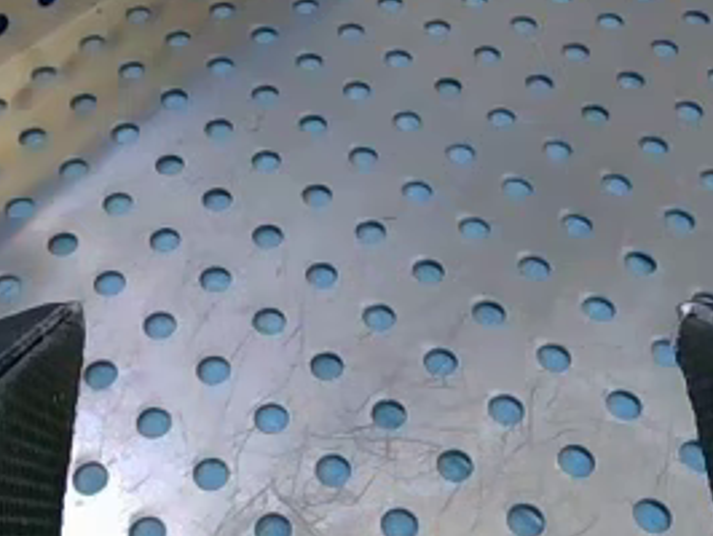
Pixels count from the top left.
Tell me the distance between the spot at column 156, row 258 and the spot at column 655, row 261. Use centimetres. 10.2cm
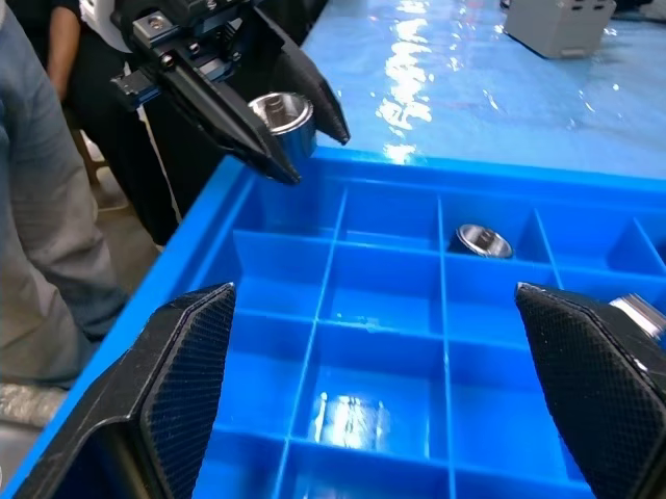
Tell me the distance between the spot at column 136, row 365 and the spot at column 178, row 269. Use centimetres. 11.3cm
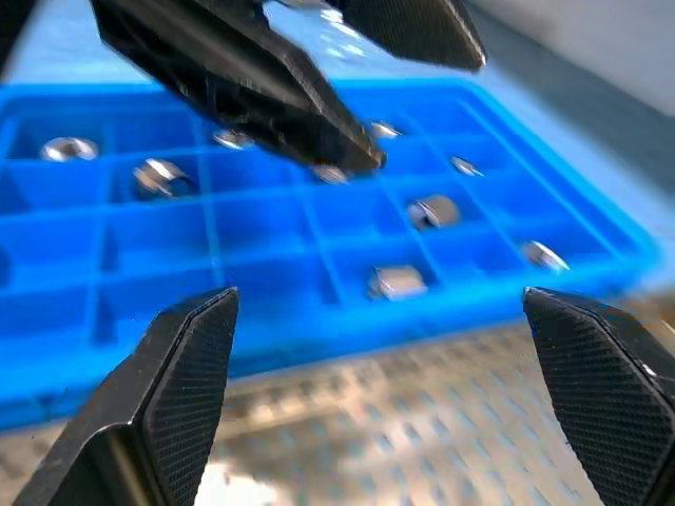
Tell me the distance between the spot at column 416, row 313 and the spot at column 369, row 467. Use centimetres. 7.4cm
